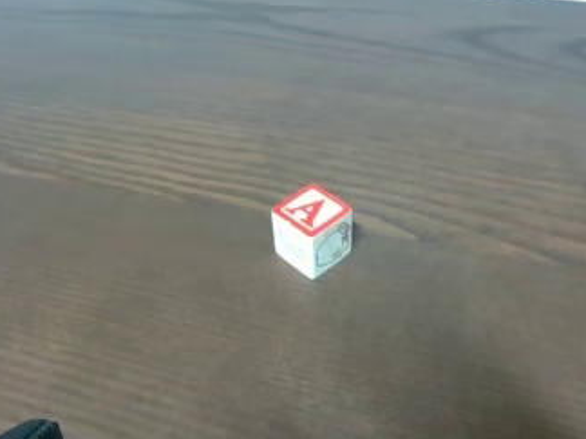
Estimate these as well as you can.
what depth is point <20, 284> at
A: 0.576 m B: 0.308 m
B: 0.308 m
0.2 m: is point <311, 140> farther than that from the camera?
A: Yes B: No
A: Yes
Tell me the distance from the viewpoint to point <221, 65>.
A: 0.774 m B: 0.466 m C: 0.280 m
B: 0.466 m
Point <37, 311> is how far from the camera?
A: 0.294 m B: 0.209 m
A: 0.294 m
